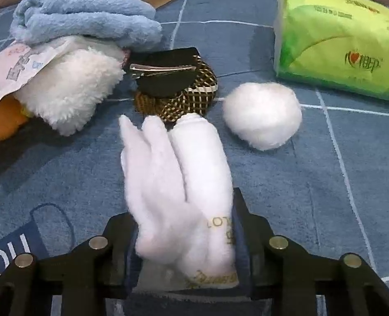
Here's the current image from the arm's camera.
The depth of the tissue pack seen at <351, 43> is 14.0 cm.
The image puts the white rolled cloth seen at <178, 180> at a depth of 10.6 cm.
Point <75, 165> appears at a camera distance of 14.5 cm.
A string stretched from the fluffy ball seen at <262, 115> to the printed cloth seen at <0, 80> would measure 14.5 cm.
